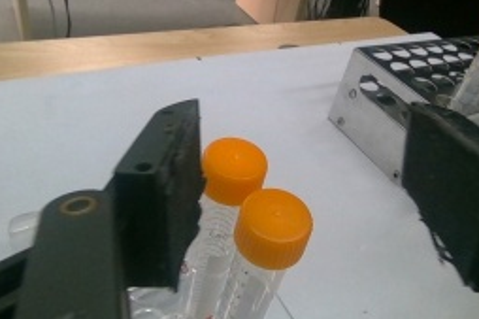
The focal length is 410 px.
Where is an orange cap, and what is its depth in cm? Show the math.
Pixel: (274, 218)
Edge pixels: (259, 264), (286, 193)
Apparent span = sqrt((286 - 259)^2 + (264 - 193)^2) = 76 px
Real span: about 2.1 cm
Depth = focal length * real span / apparent span = 410 * 2.1 / 76 = 11.3 cm
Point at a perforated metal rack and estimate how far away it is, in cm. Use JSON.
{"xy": [398, 74], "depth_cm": 31.5}
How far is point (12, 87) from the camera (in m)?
0.322
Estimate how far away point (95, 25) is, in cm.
186.6
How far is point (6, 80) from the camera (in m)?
0.360
